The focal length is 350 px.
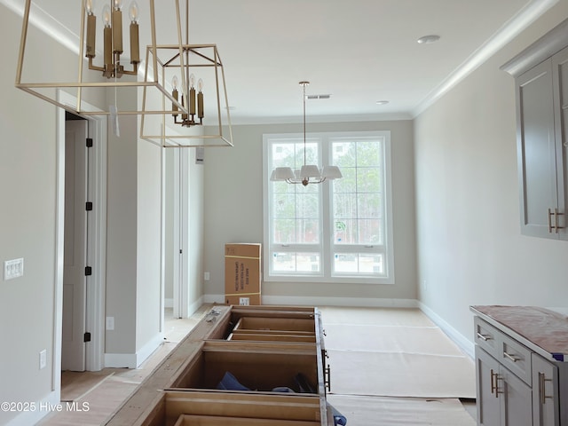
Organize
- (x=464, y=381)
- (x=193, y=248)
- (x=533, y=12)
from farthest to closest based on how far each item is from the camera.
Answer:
(x=193, y=248), (x=464, y=381), (x=533, y=12)

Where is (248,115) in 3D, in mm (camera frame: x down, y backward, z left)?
(-1486, -5328, 549)

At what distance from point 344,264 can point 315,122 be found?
7.39 feet

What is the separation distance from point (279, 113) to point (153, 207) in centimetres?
247

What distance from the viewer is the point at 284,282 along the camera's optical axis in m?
5.49

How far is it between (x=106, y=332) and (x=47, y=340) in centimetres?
76

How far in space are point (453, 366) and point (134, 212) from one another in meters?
3.35

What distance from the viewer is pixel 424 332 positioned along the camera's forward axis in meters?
4.21

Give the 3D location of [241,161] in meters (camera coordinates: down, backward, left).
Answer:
(-0.82, -5.57, 0.67)

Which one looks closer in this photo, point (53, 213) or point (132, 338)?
point (53, 213)

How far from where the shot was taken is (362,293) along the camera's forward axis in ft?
17.6

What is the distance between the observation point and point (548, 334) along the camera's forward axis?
169cm

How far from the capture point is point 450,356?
3.52 meters

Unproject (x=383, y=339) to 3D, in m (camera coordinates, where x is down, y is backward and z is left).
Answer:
(1.46, -4.02, -1.15)

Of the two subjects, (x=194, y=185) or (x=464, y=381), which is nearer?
(x=464, y=381)

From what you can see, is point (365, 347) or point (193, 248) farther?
point (193, 248)

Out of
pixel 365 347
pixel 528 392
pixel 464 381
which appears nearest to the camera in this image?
pixel 528 392

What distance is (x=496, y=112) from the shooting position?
2.94 metres

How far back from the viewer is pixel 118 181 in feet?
10.8

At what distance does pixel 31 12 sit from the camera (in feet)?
7.82

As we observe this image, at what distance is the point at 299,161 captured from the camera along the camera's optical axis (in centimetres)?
555

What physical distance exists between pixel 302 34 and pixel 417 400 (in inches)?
120

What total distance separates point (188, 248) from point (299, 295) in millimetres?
1855
